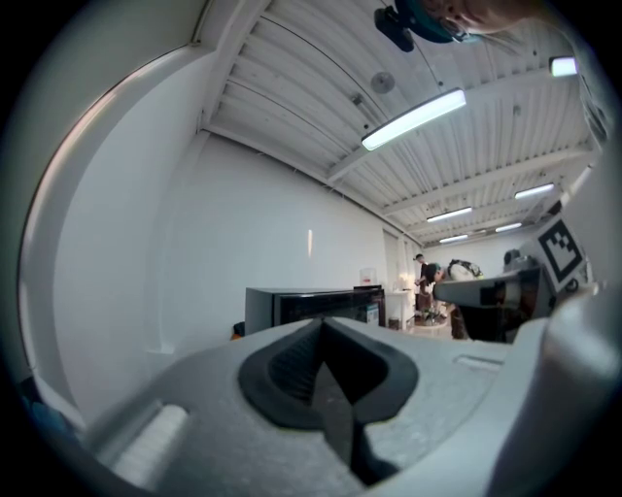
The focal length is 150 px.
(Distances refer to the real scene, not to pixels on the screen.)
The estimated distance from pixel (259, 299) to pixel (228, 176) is 1.7 m.
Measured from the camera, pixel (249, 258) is 1.5 m away.
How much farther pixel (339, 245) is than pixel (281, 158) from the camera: 0.6 m.
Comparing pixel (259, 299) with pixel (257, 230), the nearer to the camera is pixel (259, 299).
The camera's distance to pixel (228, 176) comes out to 1.5 m.
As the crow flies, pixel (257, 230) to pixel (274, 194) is 0.6 m.
